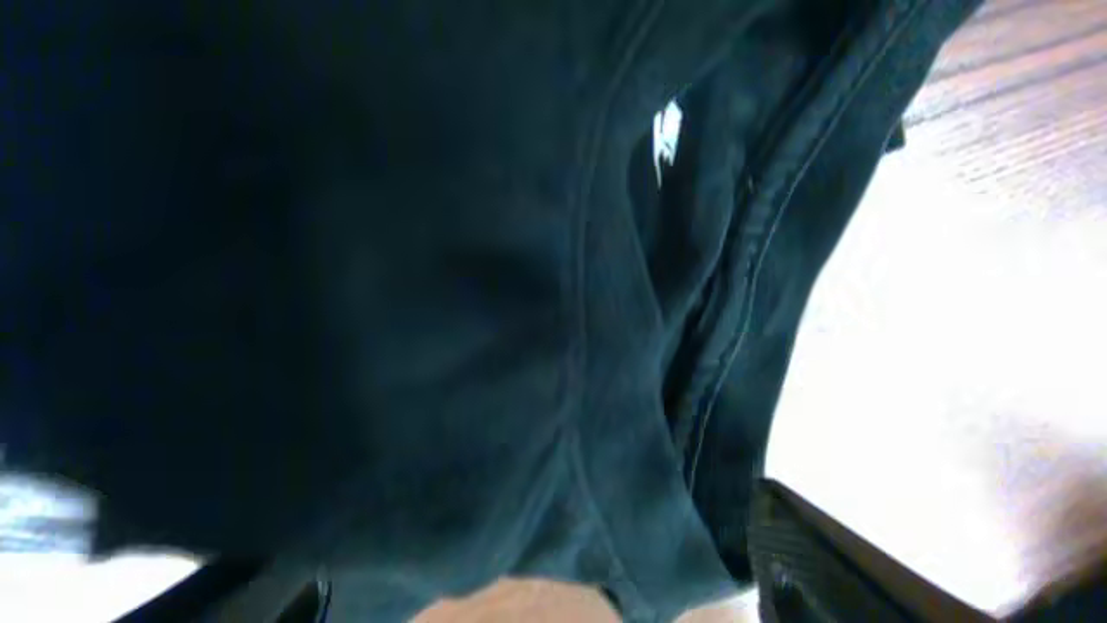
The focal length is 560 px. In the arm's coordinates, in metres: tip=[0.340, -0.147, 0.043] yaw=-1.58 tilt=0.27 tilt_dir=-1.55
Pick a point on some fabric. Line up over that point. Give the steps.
Fabric: at (393, 352)
Spot straight below the gripper: (506, 386)
Offset right in the picture ≈ -0.024 m
Offset up in the picture ≈ 0.013 m
Picture right, in the arm's axes = (cos(yaw), sin(yaw)) = (cos(-1.58), sin(-1.58)) = (-0.009, -1.000)
Picture up, in the arm's axes = (-sin(yaw), cos(yaw)) = (1.000, -0.009)
Move = offset right × picture right + offset up × picture up = -0.024 × (-0.009, -1.000) + 0.013 × (1.000, -0.009) = (0.013, 0.024) m
Target = tip + move = (0.340, -0.147) + (0.013, 0.024) = (0.353, -0.123) m
Distance to move = √(0.013² + 0.024²) = 0.027 m
Lined up already (within 0.02 m)? 0.027 ≥ 0.02, so no
